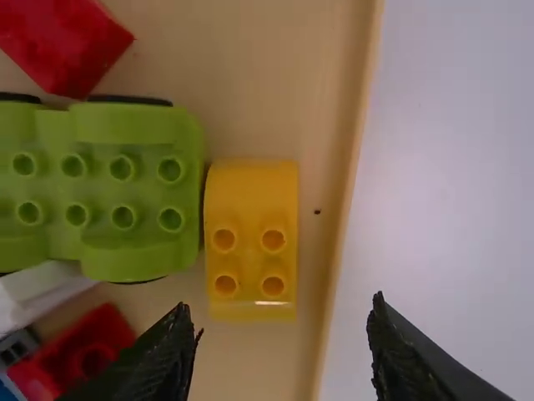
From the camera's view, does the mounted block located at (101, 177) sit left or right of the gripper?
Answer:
left
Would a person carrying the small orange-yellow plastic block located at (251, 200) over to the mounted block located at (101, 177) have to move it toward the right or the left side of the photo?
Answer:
left
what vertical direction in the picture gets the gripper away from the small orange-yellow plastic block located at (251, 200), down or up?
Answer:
down
